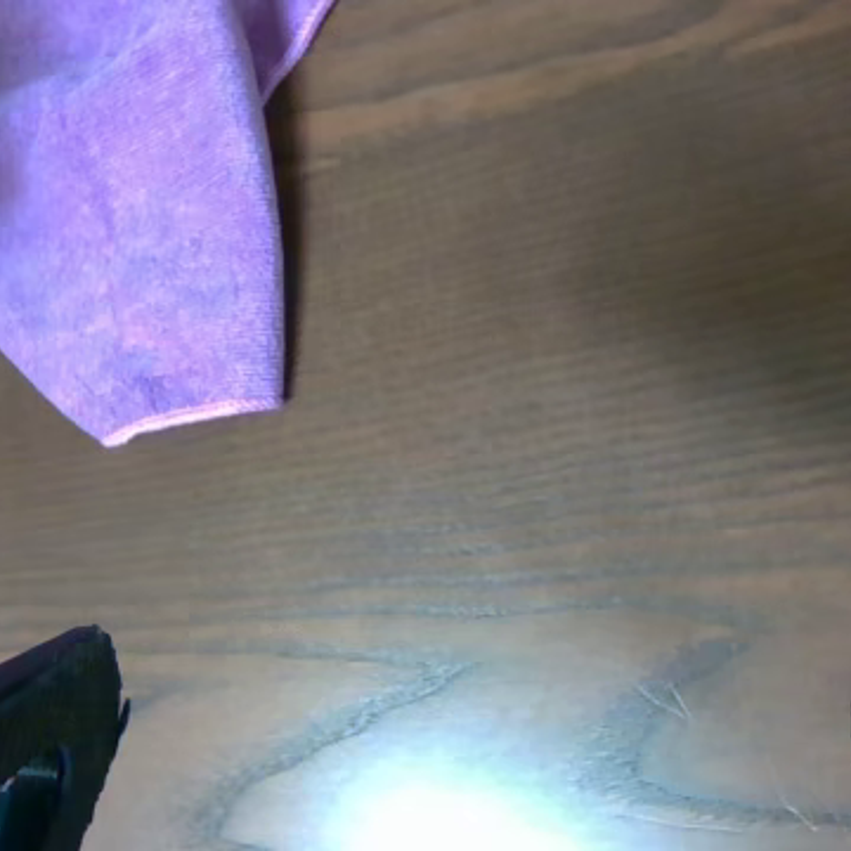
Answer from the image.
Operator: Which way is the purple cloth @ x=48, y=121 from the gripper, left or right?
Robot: Left!
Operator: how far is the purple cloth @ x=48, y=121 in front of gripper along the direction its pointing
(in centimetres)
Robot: That'd be 24.6 cm.
